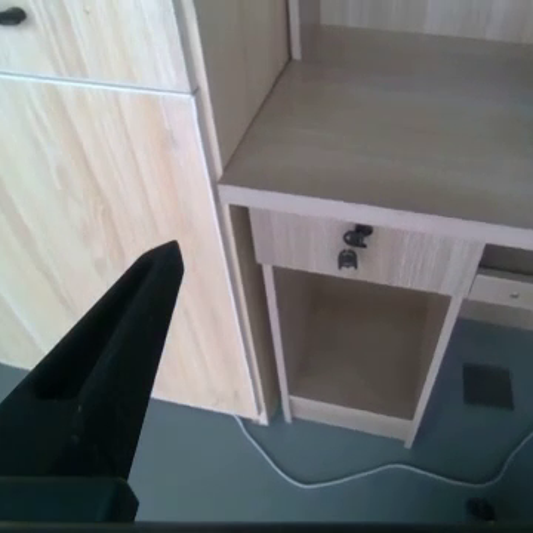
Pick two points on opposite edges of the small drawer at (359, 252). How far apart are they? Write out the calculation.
Physical size: about 28.4 cm
Endpoints: (253, 236), (475, 270)
Apparent size = sqrt((475 - 253)^2 + (270 - 236)^2) = 225 px
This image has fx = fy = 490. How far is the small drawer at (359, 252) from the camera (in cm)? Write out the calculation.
Depth = focal length * physical size / apparent size = 490 * 28.4 / 225 = 61.8 cm
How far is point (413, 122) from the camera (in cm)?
64.9
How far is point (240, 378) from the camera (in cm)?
89.3
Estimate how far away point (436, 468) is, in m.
1.017
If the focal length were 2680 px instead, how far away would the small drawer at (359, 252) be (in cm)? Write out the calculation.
Depth = focal length * physical size / apparent size = 2680 * 28.4 / 225 = 338.3 cm
